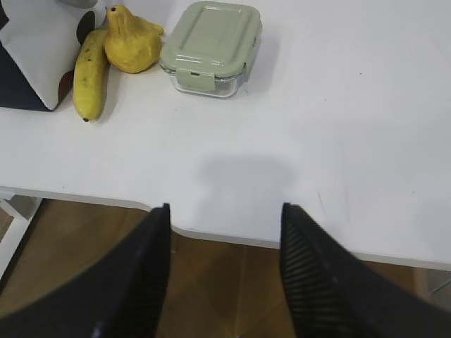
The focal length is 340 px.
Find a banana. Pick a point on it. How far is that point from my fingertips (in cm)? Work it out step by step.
Where the fingertips would meet: at (223, 228), depth: about 12.1 cm
Banana: at (90, 80), depth: about 42.0 cm
Ahead = object depth - fingertip depth = 42.0 - 12.1 = 29.9 cm
Right of the fingertips: about -16.4 cm
Down from the fingertips: about -11.7 cm
Total distance = sqrt(ahead^2 + right^2 + down^2) = sqrt(29.9^2 + (-16.4)^2 + (-11.7)^2) = 36.1 cm
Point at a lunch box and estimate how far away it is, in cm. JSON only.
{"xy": [212, 46], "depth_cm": 40.9}
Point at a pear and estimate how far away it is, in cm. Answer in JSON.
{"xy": [132, 48], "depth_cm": 43.7}
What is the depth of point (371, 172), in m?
0.372
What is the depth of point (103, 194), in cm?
36.6
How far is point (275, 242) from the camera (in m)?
0.332
